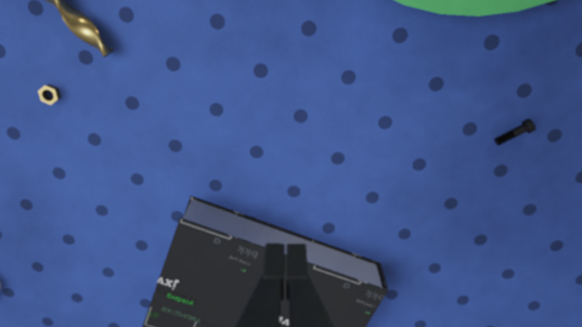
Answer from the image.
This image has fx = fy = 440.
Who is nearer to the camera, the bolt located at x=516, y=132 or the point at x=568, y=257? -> The bolt located at x=516, y=132.
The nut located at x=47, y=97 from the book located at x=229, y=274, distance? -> About 6 inches.
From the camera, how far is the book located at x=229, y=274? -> About 10 inches.
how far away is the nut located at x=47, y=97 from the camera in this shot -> About 10 inches.
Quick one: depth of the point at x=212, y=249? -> About 10 inches.
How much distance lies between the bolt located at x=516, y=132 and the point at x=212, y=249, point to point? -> About 7 inches.
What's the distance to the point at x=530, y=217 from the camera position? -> About 11 inches.
